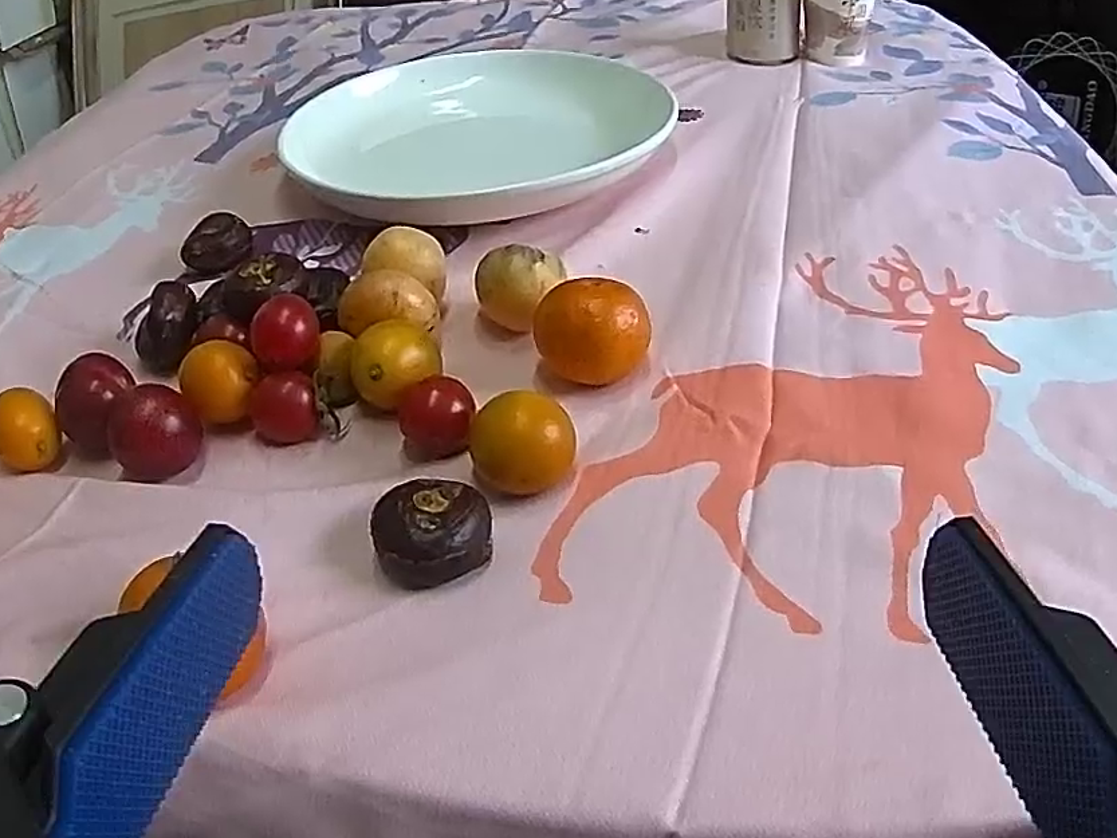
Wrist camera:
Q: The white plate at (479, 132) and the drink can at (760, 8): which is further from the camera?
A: the drink can
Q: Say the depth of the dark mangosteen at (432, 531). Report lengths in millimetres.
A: about 248 millimetres
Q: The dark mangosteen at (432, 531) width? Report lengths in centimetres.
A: about 4.0 centimetres
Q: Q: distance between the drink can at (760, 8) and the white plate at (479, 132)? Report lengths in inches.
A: about 10.8 inches
